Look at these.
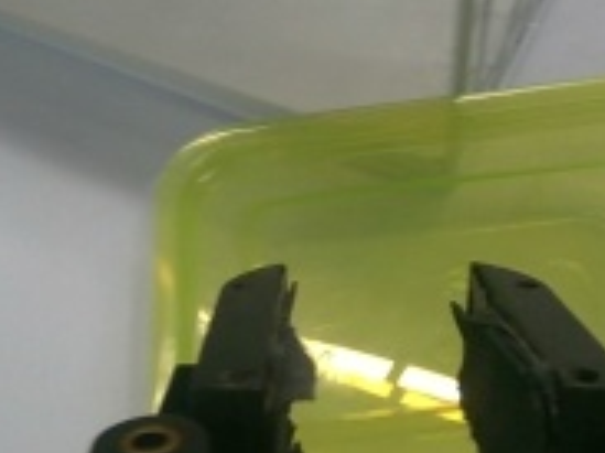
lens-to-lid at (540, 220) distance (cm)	23
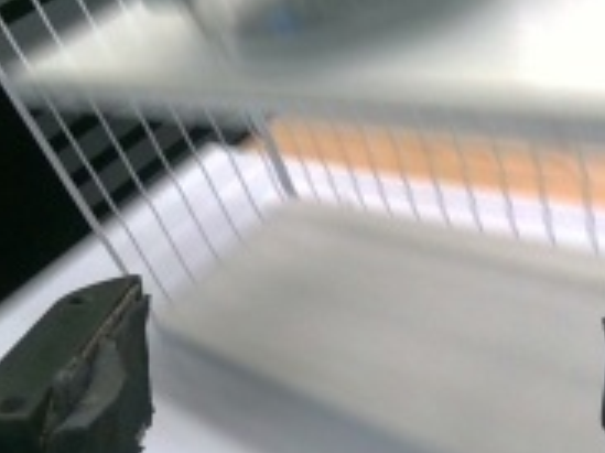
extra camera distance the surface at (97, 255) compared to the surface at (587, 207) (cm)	20
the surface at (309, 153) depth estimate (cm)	63
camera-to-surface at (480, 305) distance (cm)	40
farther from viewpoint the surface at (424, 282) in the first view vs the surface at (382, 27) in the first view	surface at (382, 27) in the first view
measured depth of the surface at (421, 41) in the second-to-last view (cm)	26
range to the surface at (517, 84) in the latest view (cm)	20
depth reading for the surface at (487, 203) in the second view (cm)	48
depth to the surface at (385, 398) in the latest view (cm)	37
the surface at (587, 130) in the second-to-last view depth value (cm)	20
